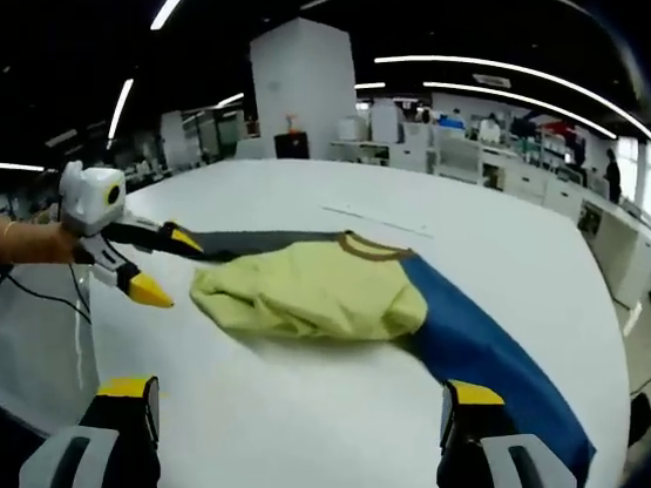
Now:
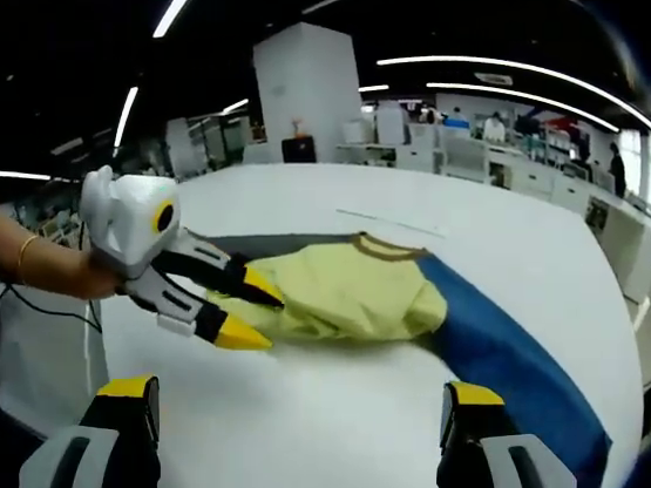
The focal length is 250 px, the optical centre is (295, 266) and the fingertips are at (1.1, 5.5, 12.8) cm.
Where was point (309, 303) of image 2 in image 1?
[288, 301]
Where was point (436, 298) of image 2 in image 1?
[417, 299]
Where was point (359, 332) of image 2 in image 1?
[337, 331]
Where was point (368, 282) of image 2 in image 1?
[350, 281]
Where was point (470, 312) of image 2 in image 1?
[451, 315]
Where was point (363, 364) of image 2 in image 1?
[342, 363]
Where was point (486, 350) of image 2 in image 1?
[466, 353]
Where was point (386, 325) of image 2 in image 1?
[365, 325]
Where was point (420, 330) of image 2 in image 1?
[399, 331]
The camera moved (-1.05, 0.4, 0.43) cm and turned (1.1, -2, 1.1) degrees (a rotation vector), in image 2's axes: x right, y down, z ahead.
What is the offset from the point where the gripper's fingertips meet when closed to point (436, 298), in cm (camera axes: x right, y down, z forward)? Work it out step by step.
Match in image 1: (417, 299)
Lens distortion: too large to triangulate
Depth ≈ 23.6 cm
Right of the camera ≈ 15.2 cm
Down from the camera ≈ 3.4 cm
From the fingertips = (right, down, depth) - fingertips = (15.2, 3.4, 23.6) - (1.1, 5.5, 12.8) = (14.1, -2.1, 10.8) cm
Between the fingers? no
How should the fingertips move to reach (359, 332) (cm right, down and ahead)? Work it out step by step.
Match in image 1: (337, 331)
Lens distortion: too large to triangulate
Depth ≈ 23.0 cm
Right of the camera ≈ 6.2 cm
Down from the camera ≈ 6.4 cm
From the fingertips = (right, down, depth) - fingertips = (6.2, 6.4, 23.0) - (1.1, 5.5, 12.8) = (5.1, 0.9, 10.2) cm
Between the fingers? no
